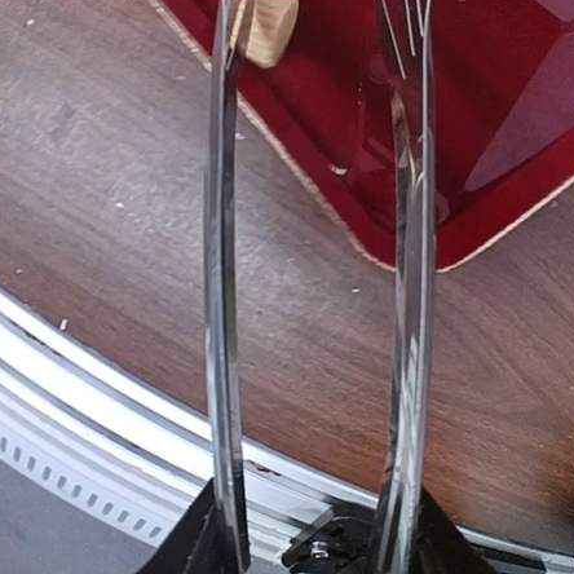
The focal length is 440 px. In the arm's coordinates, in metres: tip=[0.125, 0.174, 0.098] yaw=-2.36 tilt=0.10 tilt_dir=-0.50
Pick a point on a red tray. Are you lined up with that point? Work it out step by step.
Red tray: at (563, 49)
Spot straight below the gripper: (318, 324)
Offset right in the image ~ 0.096 m
Offset up in the image ~ 0.114 m
Image right, in the arm's axes = (cos(yaw), sin(yaw)) = (cos(-2.36), sin(-2.36)) = (-0.710, -0.704)
Image up, in the arm's axes = (-sin(yaw), cos(yaw)) = (0.704, -0.710)
Move = offset right * image right + offset up * image up = 0.096 * (-0.710, -0.704) + 0.114 * (0.704, -0.710) = (0.012, -0.149) m
Target = tip + move = (0.125, 0.174) + (0.012, -0.149) = (0.137, 0.025) m
Distance to move = sqrt(0.012**2 + (-0.149)**2) = 0.149 m
Lined up (within 0.02 m)? 0.149 >= 0.02, so no
